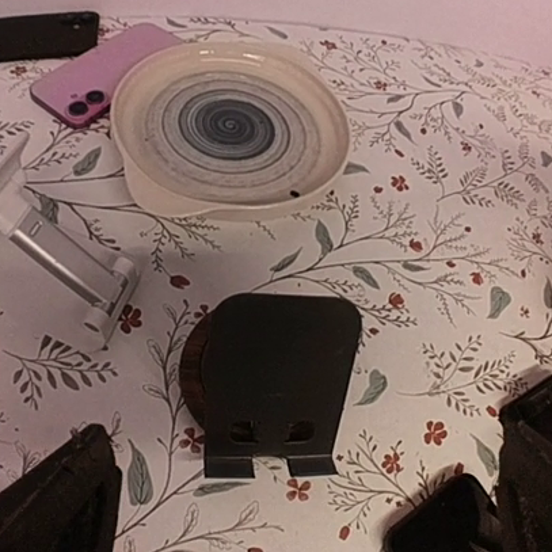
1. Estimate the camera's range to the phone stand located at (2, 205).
19.1 cm.
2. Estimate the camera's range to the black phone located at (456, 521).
21.9 cm.
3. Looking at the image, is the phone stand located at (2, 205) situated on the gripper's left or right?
Left.
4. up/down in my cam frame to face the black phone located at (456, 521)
Down.
